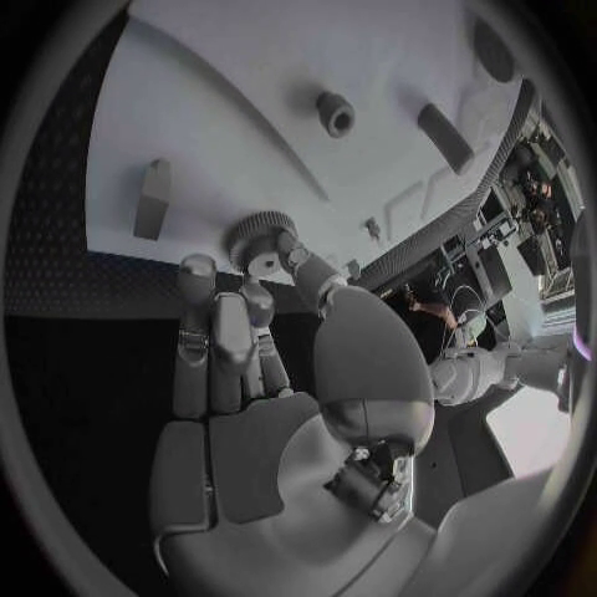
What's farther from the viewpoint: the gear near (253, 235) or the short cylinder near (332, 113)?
The gear.
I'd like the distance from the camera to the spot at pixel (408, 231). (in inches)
9.9 inches.
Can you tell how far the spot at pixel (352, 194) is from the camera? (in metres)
0.131 metres.
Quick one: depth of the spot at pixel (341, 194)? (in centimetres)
12.6 centimetres.
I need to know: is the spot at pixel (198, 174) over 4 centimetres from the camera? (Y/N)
Y.
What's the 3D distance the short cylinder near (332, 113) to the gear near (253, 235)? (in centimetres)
8.5 centimetres.
